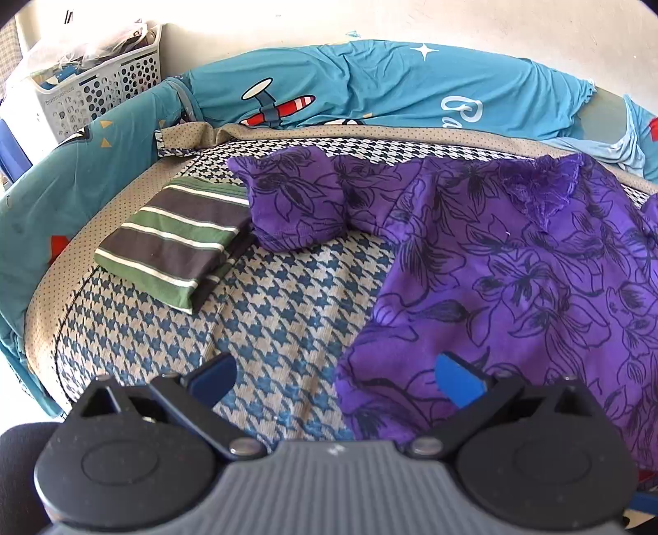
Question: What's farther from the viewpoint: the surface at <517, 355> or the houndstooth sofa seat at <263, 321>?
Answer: the houndstooth sofa seat at <263, 321>

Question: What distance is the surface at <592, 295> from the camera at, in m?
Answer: approx. 0.222 meters

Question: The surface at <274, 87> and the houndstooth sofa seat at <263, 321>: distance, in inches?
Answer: approx. 18.8 inches

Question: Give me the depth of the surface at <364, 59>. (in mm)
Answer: approx. 435 millimeters

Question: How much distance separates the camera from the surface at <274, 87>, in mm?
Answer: approx. 497 millimeters

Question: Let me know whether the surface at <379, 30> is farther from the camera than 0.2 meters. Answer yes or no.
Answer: yes

